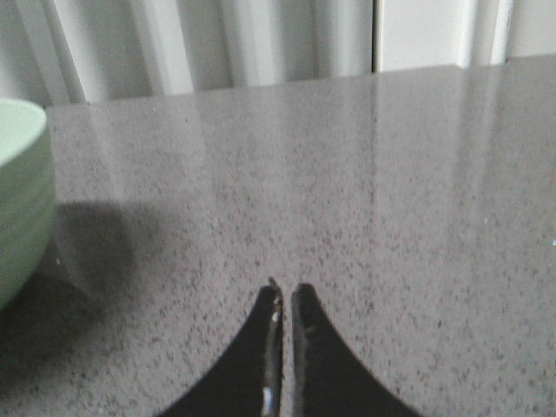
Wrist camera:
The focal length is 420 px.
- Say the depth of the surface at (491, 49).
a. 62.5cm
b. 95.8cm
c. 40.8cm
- a
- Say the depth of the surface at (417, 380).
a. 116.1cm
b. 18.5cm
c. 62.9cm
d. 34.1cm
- b
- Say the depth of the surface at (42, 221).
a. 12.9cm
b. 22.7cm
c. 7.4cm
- b
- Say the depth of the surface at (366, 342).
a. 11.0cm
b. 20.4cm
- b
